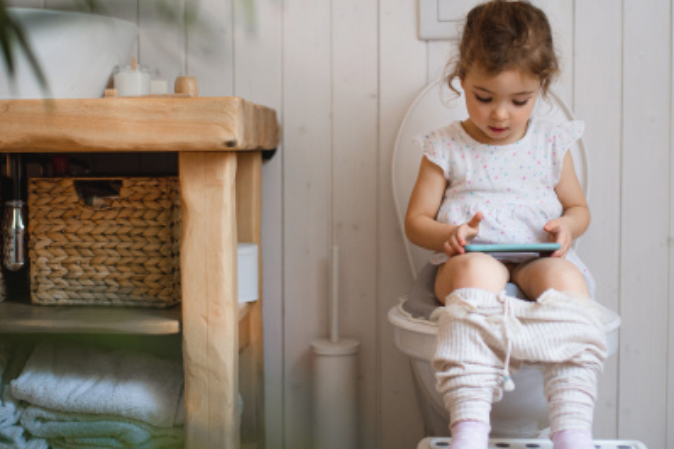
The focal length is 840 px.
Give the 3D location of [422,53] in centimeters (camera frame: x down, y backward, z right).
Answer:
(-36, -173, 18)

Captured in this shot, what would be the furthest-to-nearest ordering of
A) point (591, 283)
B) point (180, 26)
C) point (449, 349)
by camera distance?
point (591, 283), point (449, 349), point (180, 26)

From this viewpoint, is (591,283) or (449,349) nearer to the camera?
(449,349)

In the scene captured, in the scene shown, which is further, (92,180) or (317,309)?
(317,309)

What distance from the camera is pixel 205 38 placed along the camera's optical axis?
0.23 m

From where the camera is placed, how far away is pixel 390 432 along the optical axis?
1.83m

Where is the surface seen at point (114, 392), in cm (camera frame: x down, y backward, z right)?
(28, -141, -37)

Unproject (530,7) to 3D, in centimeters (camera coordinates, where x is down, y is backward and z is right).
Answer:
(-38, -145, 34)

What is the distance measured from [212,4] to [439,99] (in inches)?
20.1

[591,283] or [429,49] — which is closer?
[591,283]

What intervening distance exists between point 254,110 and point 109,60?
29cm

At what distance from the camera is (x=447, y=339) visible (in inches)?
47.3

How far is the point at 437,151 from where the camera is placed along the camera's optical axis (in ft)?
5.00

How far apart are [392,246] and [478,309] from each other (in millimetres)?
579

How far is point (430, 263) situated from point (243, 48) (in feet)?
2.10

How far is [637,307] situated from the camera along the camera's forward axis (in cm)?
176

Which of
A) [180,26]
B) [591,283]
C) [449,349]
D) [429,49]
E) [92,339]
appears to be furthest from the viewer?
[429,49]

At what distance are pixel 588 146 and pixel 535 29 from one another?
41cm

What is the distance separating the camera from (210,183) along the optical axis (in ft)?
4.34

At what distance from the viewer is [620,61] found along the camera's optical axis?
1.71m

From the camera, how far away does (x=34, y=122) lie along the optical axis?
126 cm

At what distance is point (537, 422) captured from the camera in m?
1.35

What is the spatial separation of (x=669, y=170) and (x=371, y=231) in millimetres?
631
